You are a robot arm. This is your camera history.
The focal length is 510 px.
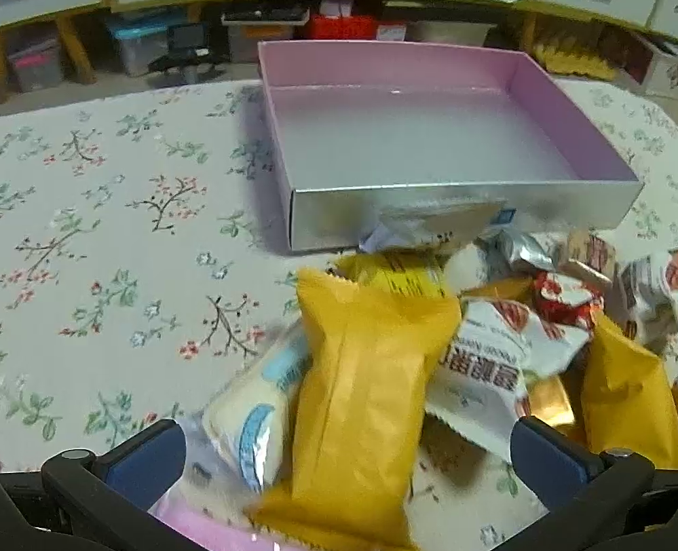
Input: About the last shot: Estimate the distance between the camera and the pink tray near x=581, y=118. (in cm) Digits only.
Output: 36.5
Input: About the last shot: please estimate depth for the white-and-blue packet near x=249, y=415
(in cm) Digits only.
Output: 20.1
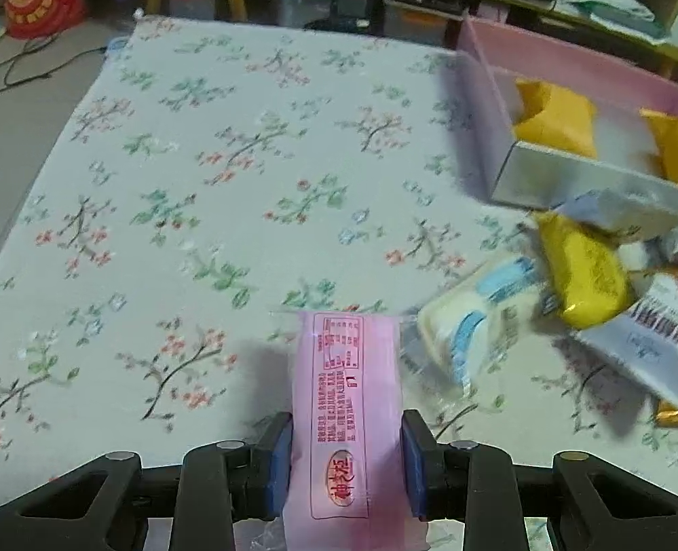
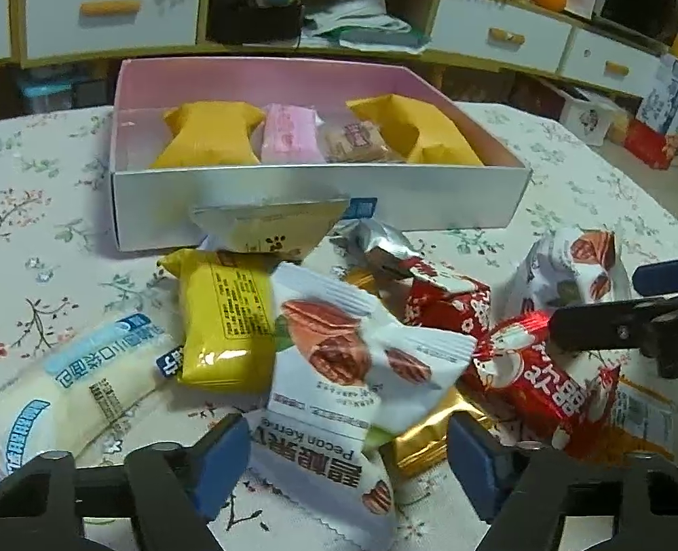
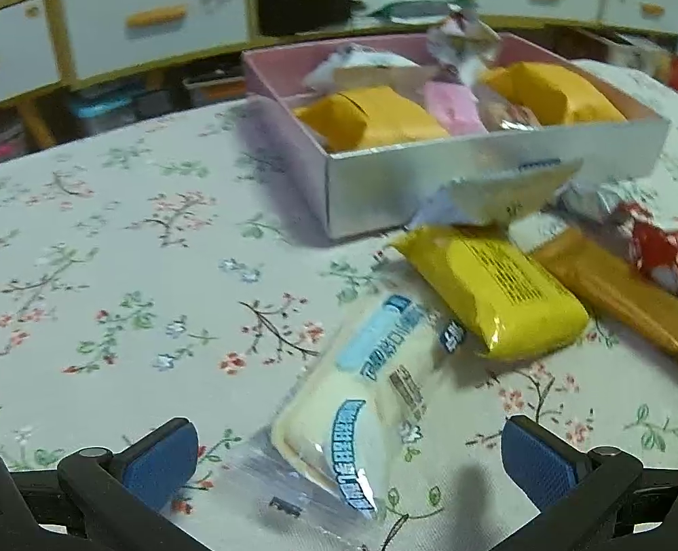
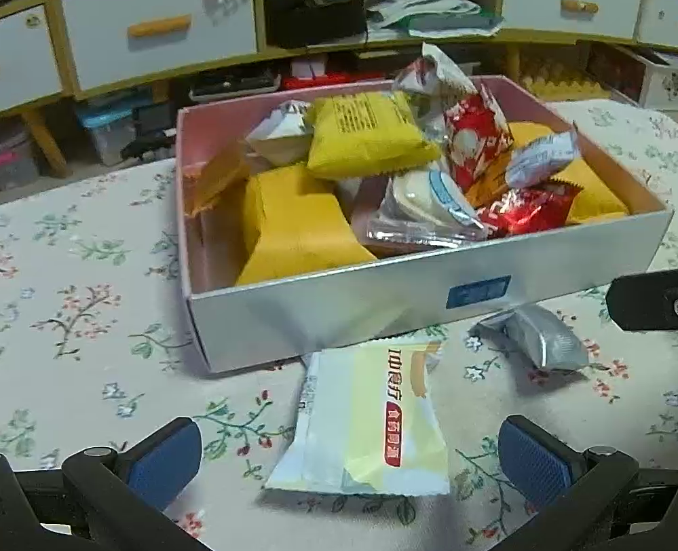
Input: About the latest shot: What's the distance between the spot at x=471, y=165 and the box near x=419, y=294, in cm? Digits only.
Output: 8.9
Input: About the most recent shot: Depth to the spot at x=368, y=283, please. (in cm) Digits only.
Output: 20.3
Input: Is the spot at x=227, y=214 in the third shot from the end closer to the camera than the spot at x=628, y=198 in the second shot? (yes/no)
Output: yes
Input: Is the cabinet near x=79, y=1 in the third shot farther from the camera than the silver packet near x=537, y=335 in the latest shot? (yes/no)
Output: yes
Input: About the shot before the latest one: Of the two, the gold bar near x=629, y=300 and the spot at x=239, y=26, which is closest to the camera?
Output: gold bar near x=629, y=300
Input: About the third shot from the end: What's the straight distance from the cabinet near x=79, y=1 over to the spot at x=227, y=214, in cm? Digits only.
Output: 90.1
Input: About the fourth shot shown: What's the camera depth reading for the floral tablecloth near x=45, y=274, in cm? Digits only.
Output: 24.2
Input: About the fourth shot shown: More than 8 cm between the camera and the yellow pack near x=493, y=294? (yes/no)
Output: yes
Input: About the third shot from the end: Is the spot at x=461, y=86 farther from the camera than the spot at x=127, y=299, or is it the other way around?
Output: spot at x=461, y=86
